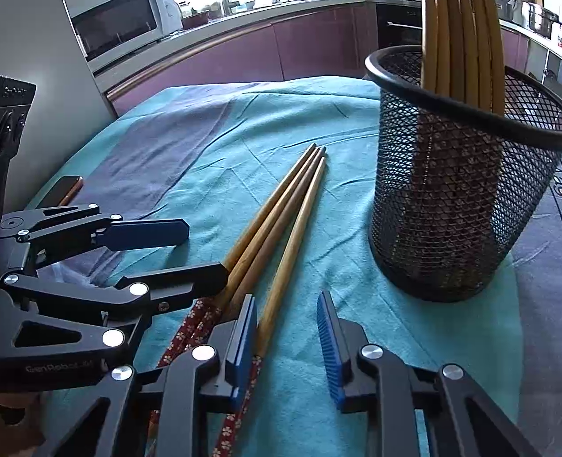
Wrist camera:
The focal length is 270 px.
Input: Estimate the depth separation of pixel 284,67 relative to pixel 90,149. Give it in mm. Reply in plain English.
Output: That's about 704 mm.
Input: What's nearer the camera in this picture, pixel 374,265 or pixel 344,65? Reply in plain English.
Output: Pixel 374,265, it seems.
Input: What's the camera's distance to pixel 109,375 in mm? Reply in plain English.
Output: 60 mm or so.
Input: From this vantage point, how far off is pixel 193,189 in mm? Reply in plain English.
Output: It's roughly 210 mm from the lens.
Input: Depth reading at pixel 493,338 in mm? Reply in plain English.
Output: Roughly 96 mm.
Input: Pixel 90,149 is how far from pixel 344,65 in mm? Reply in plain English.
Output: Around 1796 mm, point to point.
